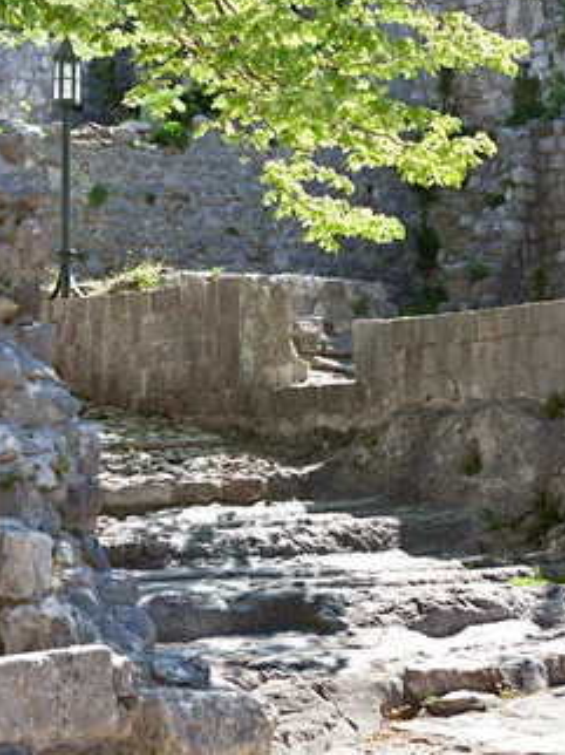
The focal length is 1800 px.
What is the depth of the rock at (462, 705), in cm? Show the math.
Edge pixels: (423, 709), (499, 698)
Physical size ≈ 32.6 cm
Apparent size = √((499 − 423)² + (709 − 698)²) = 77 px
Depth = focal length × physical size / apparent size = 1800 × 32.6 / 77 = 762.1 cm
